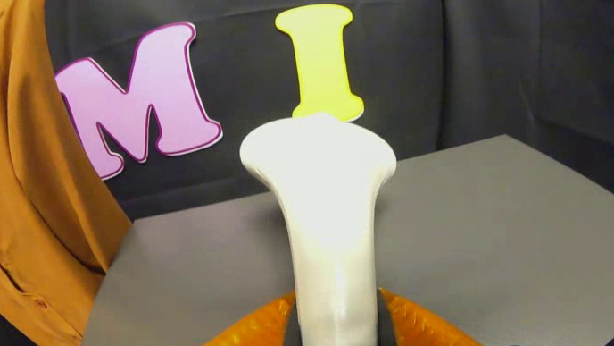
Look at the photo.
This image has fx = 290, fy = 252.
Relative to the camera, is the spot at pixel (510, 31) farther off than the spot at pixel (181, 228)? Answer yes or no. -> Yes.
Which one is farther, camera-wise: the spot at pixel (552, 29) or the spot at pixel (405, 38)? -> The spot at pixel (405, 38).
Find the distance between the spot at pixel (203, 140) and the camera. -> 64.5cm.
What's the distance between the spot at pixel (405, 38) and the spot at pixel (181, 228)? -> 68.7cm.
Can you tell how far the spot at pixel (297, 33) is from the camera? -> 58.2cm.
